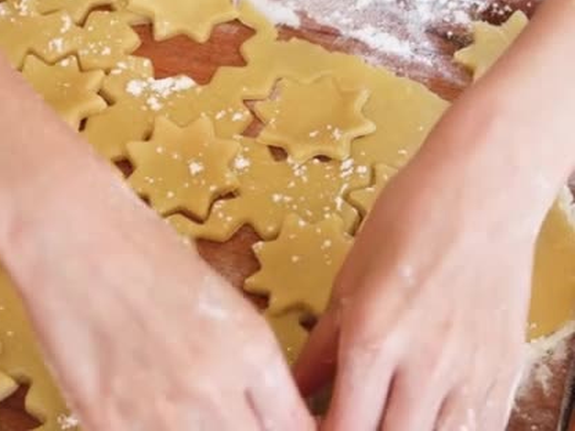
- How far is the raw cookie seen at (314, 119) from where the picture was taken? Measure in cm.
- The estimated depth of the raw cookie seen at (314, 119) from the camera is 95.8 centimeters.
